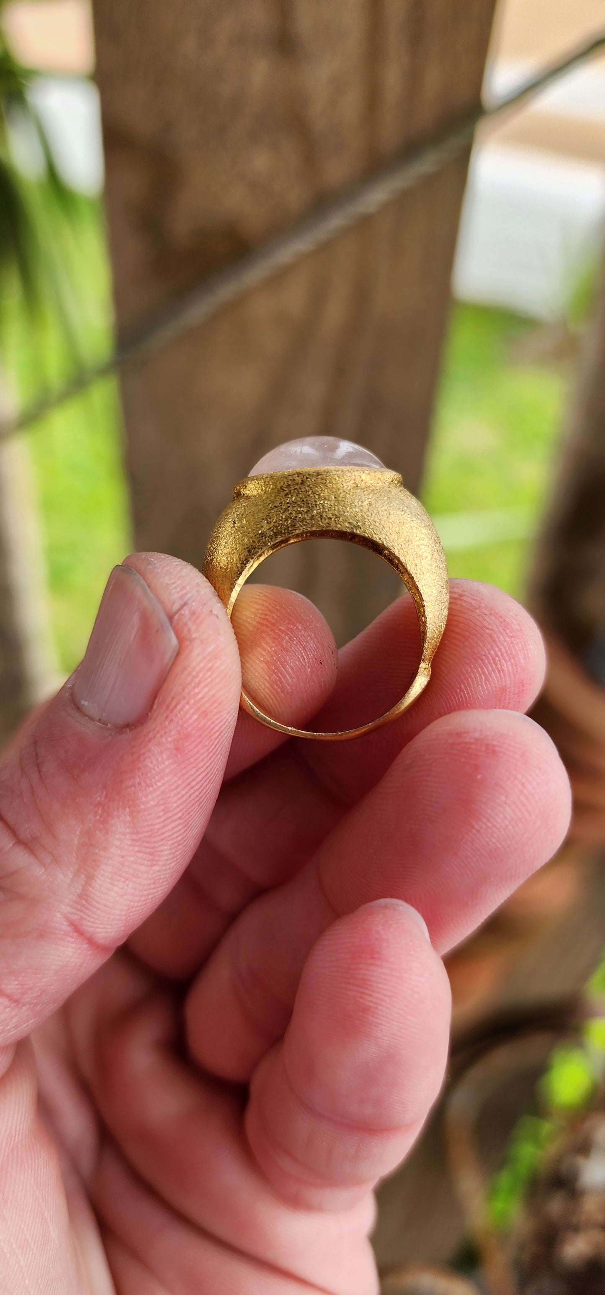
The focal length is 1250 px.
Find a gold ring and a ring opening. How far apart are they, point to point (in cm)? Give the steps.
Gold ring: at (332, 514), depth ≈ 10.2 cm
Ring opening: at (360, 662), depth ≈ 11.8 cm
Offset in the image plane ≈ 1.3 cm
Depth offset = 11.8 - 10.2 = 1.6 cm
Straight-line distance = sqrt(offset in the image plane^2 + depth offset^2) = sqrt(1.3^2 + 1.6^2) = 2.1 cm
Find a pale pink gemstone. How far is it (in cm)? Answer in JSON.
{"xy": [315, 455], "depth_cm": 10.5}
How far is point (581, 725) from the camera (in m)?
0.156
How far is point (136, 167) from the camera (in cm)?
13.6
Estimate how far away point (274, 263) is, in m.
0.136
